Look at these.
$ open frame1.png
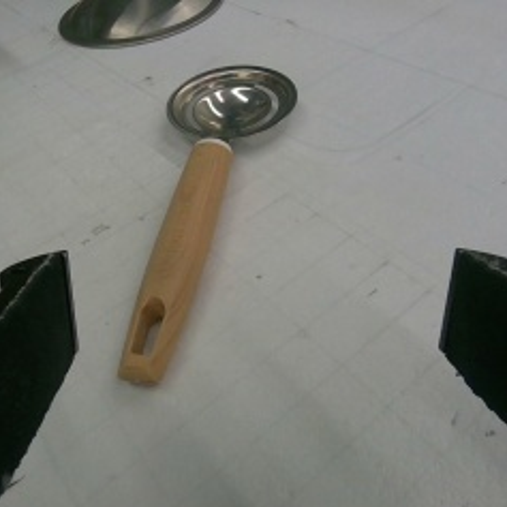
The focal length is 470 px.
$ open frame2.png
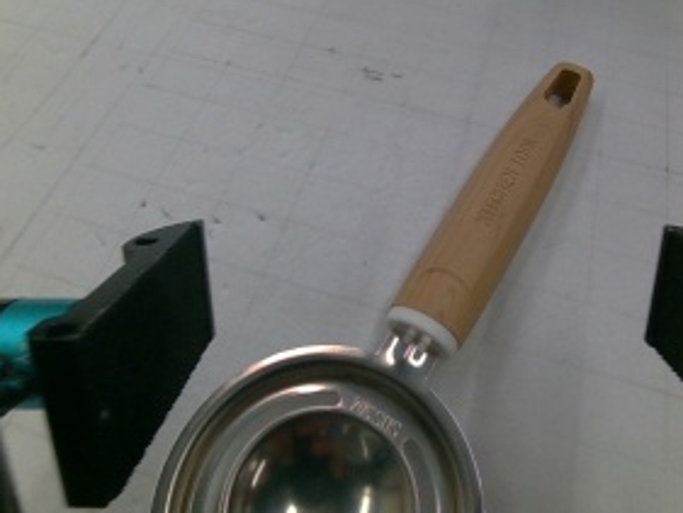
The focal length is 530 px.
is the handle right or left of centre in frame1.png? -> left
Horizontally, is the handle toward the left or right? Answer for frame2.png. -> right
